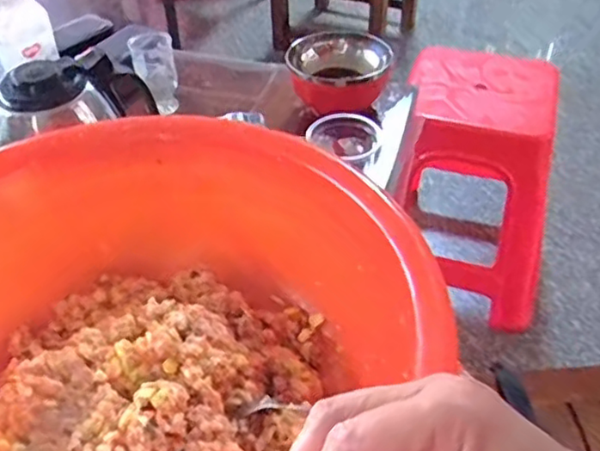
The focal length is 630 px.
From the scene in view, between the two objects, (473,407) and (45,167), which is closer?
(473,407)

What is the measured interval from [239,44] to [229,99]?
1752 mm

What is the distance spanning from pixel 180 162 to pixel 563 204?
1471mm

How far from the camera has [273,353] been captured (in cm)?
47.5

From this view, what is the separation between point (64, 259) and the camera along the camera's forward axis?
54.8 centimetres

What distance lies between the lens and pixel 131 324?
45.9 centimetres

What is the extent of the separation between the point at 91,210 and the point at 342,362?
250 mm

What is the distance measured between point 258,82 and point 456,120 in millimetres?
529

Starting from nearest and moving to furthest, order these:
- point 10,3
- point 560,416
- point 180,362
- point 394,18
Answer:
point 180,362
point 10,3
point 560,416
point 394,18

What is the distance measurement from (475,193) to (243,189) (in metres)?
1.29

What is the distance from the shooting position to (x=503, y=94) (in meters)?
1.28

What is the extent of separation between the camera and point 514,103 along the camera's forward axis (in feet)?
4.17

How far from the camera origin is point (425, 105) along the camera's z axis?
122.7 centimetres

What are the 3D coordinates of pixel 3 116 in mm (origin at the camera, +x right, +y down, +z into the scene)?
(-262, -96, 560)

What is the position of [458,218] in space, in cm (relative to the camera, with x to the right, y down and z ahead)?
(42.7, -2.0, 170.2)

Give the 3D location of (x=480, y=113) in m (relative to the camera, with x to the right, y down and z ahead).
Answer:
(0.352, -0.219, 1.236)

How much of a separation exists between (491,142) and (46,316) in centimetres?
91.3

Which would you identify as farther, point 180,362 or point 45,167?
point 45,167

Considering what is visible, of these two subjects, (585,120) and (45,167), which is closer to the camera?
(45,167)

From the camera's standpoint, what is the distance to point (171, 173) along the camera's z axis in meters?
0.54

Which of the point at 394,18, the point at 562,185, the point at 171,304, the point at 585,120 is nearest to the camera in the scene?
the point at 171,304

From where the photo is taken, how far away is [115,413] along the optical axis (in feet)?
1.34

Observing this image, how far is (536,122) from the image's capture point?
123.6 centimetres
